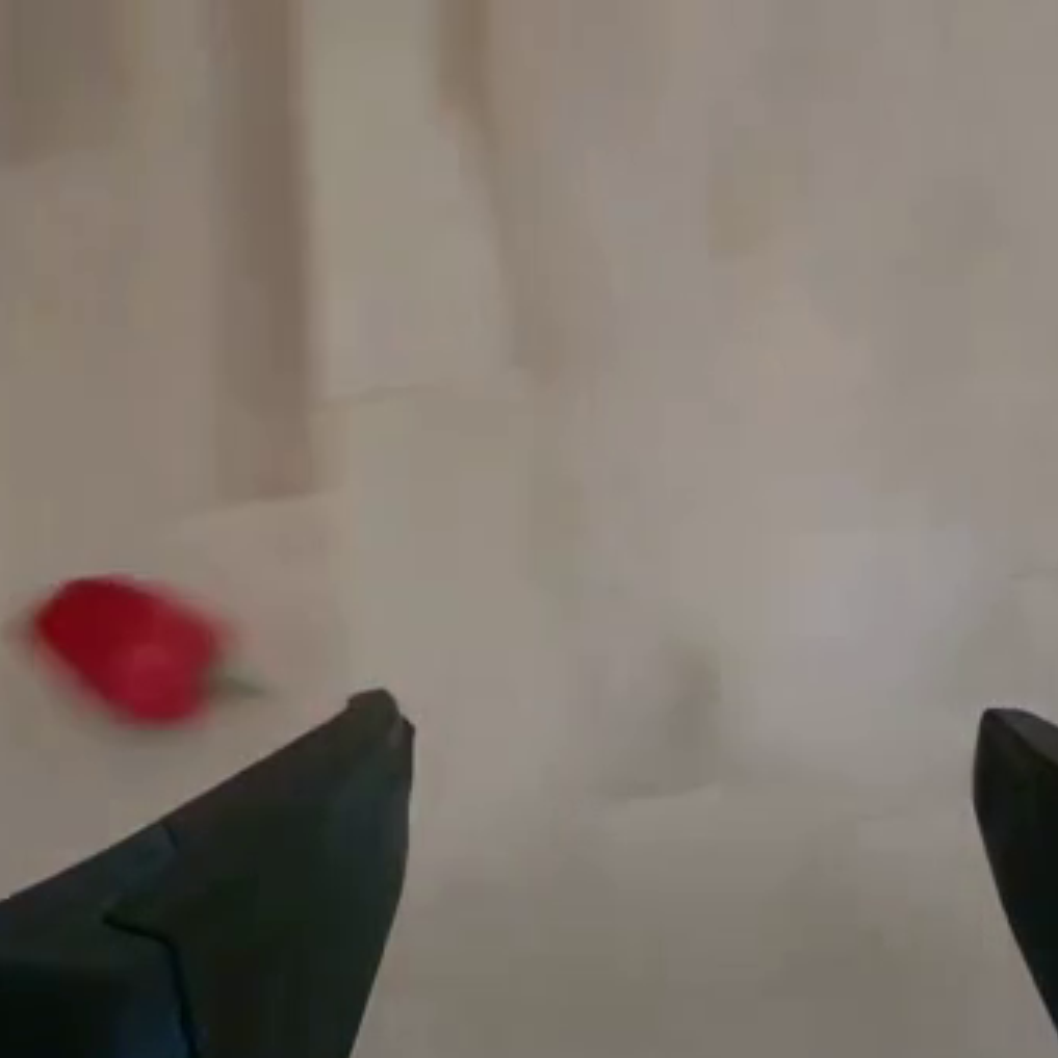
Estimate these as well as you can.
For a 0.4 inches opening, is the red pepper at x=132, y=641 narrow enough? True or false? False.
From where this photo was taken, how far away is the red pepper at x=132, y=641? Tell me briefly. About 8 inches from the camera.
